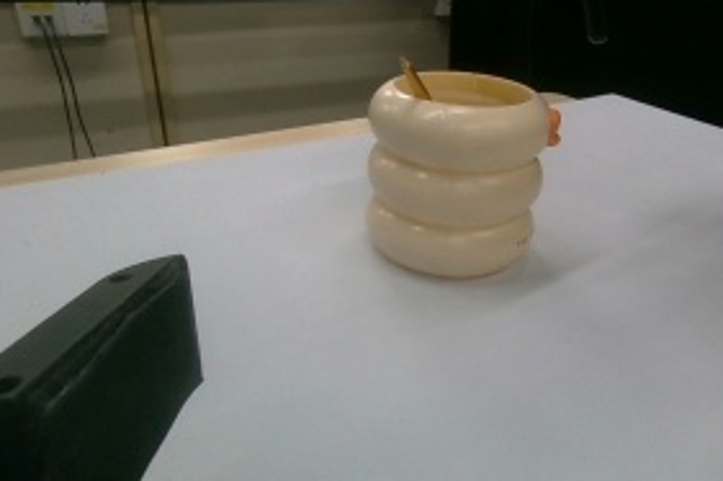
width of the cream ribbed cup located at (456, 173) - 0.096 m.
